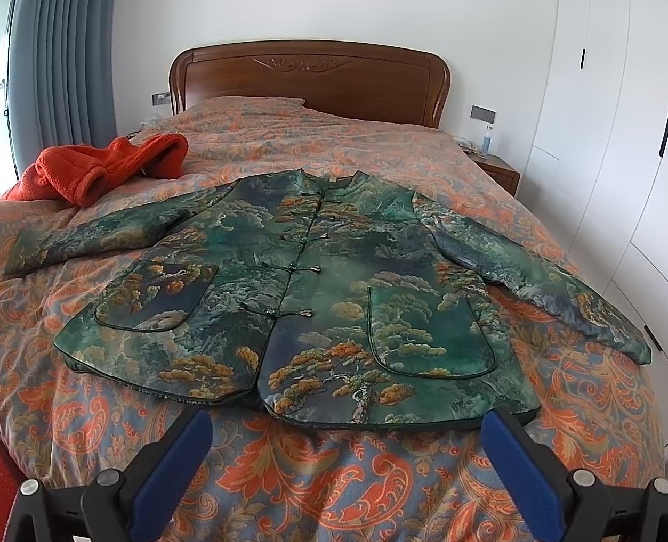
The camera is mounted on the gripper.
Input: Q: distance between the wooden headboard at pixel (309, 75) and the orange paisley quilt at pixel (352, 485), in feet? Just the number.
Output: 6.7
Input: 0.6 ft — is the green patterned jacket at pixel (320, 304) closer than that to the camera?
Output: Nope.
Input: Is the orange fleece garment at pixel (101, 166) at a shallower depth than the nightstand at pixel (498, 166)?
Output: Yep.
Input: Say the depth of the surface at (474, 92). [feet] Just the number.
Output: 5.9
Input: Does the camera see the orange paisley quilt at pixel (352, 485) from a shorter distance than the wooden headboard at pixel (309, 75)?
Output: Yep.
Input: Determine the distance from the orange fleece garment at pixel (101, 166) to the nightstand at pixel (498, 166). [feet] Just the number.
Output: 6.3
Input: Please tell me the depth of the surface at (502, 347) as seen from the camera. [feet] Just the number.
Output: 1.1
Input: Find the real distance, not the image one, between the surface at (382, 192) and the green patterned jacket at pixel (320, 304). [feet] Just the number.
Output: 1.3
